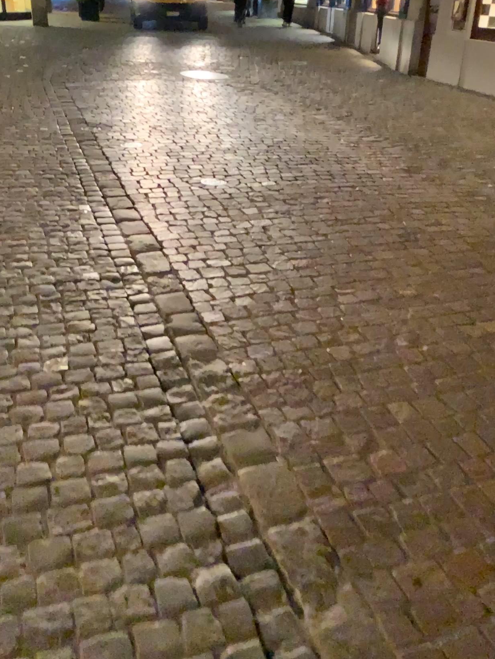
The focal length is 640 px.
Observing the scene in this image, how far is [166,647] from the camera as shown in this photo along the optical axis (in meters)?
1.40

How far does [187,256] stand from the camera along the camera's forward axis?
331 centimetres

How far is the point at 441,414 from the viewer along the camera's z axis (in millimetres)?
2180

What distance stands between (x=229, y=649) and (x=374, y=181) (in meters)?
3.91

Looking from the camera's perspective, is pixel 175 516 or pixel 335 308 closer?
pixel 175 516

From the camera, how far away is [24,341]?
8.13 ft

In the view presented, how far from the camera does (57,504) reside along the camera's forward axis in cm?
174

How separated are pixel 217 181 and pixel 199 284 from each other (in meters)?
1.74

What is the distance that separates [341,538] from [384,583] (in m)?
0.17

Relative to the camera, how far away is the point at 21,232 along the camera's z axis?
3517mm

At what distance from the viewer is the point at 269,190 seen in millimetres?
4414

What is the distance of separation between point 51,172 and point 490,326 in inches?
127

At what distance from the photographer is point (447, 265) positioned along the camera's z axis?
131 inches

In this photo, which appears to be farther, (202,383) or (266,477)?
(202,383)

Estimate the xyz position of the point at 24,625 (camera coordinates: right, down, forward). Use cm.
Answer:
(-48, 64, 141)

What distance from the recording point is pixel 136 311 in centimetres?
276

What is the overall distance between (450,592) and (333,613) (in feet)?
0.97

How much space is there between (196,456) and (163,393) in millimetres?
355

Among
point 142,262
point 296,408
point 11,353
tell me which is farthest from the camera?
point 142,262

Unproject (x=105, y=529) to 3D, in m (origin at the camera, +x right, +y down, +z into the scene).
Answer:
(-0.37, 0.51, 1.68)

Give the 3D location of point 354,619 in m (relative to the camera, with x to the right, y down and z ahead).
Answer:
(0.24, 0.66, 1.48)

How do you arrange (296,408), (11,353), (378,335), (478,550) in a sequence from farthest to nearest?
1. (378,335)
2. (11,353)
3. (296,408)
4. (478,550)

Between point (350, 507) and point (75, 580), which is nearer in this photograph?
point (75, 580)
